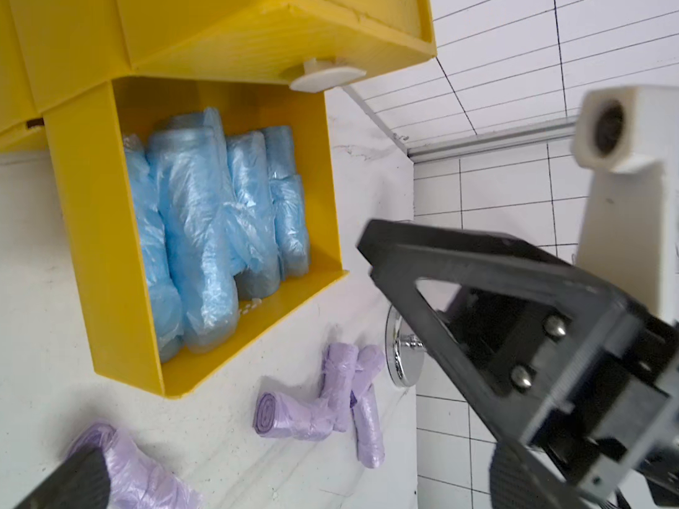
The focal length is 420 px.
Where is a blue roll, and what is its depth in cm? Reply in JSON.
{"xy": [188, 171], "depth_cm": 21.2}
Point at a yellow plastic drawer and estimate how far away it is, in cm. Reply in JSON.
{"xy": [113, 261], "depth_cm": 19.0}
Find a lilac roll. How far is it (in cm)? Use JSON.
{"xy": [287, 418], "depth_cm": 42.0}
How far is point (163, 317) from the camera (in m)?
0.204
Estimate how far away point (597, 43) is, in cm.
57.8
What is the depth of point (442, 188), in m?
0.893
